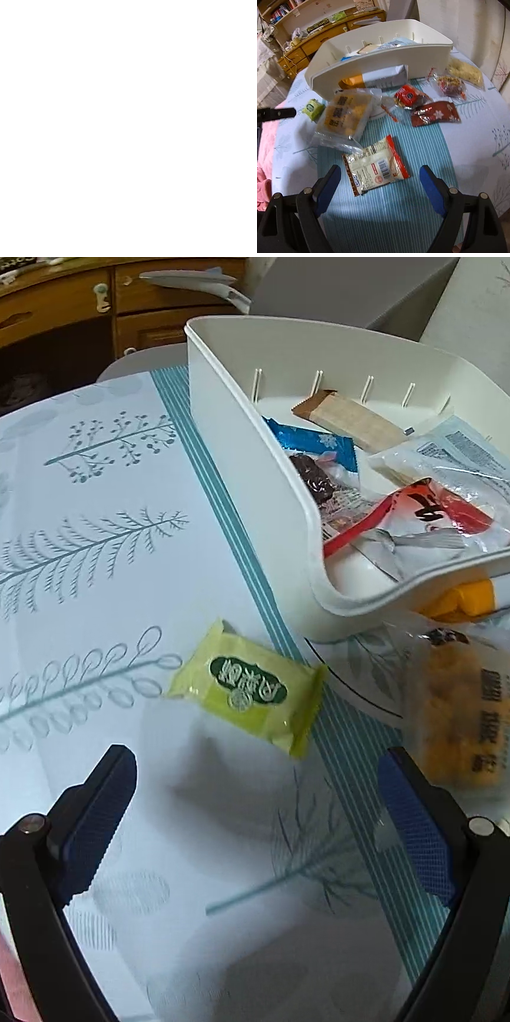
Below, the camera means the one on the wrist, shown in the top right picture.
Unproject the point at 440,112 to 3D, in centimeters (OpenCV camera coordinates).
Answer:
(9.2, -2.4, 17.7)

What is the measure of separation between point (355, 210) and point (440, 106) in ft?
0.702

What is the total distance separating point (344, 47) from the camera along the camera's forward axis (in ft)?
1.116

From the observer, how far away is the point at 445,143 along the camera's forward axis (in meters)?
0.169

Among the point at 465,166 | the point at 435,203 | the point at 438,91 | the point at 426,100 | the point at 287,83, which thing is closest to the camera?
the point at 435,203

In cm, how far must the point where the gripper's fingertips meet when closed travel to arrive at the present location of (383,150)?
4.4

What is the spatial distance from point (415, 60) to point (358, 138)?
0.175 m

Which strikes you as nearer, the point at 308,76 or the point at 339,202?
the point at 339,202

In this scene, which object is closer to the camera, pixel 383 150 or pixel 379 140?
pixel 383 150

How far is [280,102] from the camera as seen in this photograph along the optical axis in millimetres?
1085

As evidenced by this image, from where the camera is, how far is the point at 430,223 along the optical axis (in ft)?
0.386

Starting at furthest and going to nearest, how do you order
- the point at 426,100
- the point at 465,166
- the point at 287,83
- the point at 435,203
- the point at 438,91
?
1. the point at 287,83
2. the point at 438,91
3. the point at 426,100
4. the point at 465,166
5. the point at 435,203

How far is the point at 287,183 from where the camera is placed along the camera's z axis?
18.4 centimetres

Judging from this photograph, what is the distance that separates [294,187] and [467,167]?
33.1 centimetres

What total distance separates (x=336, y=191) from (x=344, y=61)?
21.8 centimetres

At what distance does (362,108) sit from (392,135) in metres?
0.065

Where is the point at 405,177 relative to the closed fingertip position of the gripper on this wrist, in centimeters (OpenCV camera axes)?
(3.3, 2.5, 2.5)

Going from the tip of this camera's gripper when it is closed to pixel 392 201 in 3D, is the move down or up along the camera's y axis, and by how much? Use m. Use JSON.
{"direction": "down", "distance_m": 0.061}

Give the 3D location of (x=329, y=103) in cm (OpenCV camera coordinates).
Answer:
(-9.7, -4.3, 19.9)

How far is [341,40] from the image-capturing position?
31.2cm

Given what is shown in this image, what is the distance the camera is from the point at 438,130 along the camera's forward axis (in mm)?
182

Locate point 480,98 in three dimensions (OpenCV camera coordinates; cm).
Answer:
(21.3, -6.6, 19.3)

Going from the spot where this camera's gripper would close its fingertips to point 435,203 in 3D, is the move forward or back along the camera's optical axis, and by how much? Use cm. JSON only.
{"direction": "back", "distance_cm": 5.7}

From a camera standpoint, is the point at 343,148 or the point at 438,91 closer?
the point at 343,148

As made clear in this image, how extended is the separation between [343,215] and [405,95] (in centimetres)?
22.0

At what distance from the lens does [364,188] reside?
0.149m

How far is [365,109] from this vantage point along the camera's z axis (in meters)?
0.185
